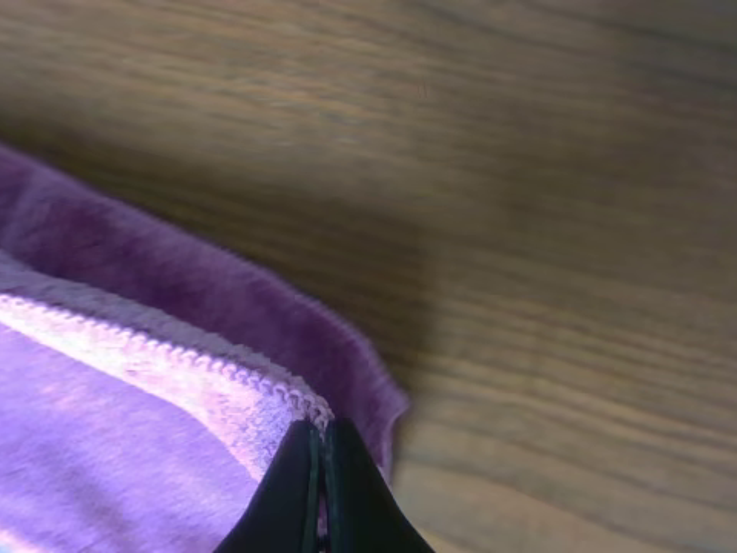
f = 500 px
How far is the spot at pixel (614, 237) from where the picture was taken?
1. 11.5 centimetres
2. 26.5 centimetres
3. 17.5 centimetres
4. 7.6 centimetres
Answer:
3
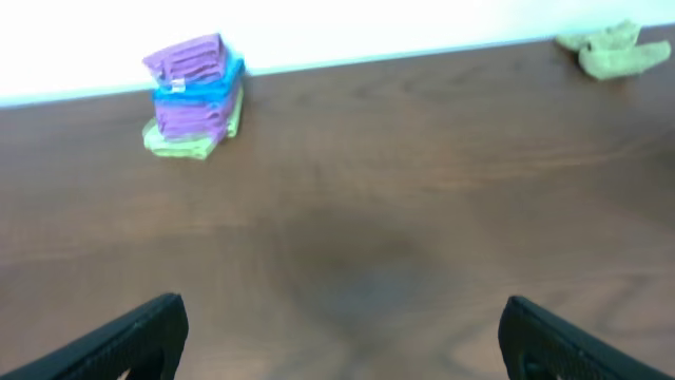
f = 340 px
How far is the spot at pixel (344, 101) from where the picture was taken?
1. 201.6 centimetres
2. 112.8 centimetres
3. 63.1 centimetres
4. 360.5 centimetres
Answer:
3
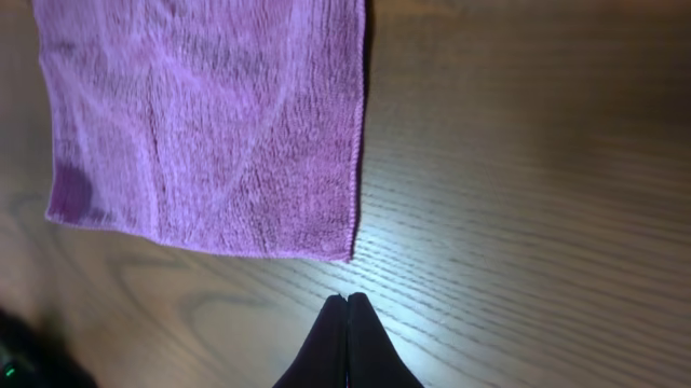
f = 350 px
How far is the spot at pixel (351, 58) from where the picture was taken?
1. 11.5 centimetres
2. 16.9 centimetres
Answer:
2
